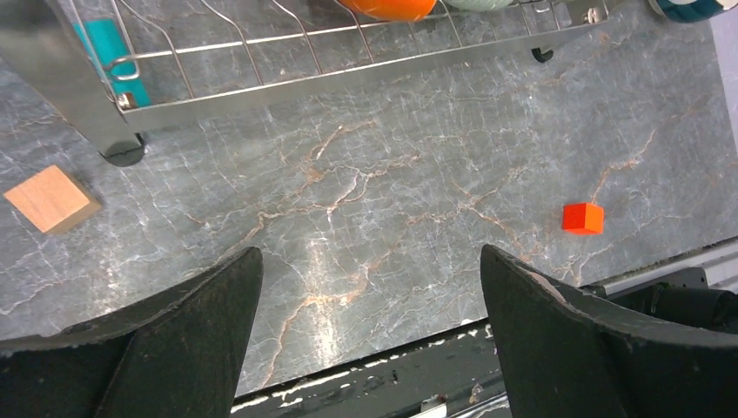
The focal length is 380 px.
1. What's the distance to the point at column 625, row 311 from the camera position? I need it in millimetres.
Around 87 mm.
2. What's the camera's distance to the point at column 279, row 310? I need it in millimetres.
Around 251 mm.
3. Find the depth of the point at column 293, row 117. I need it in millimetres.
Around 269 mm.
